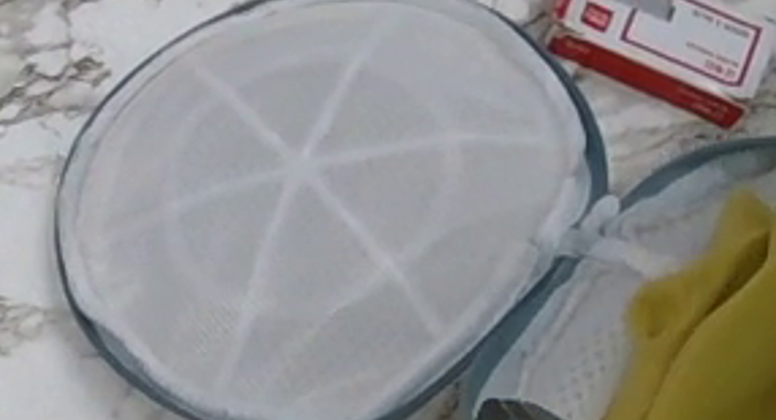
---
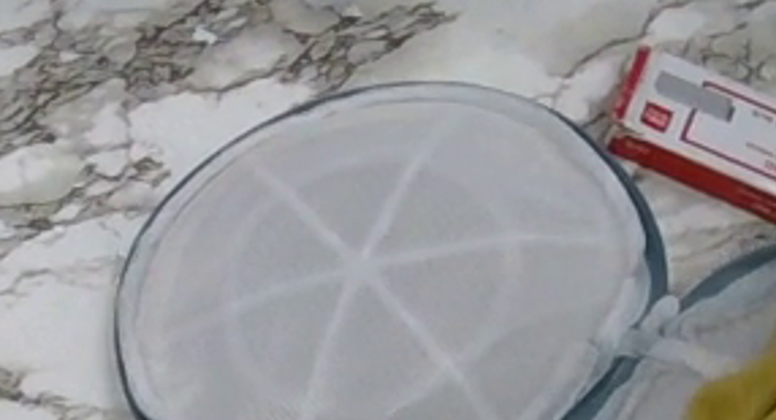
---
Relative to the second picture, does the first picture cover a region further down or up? down
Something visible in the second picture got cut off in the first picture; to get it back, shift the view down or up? up
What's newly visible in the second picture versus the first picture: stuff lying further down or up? up
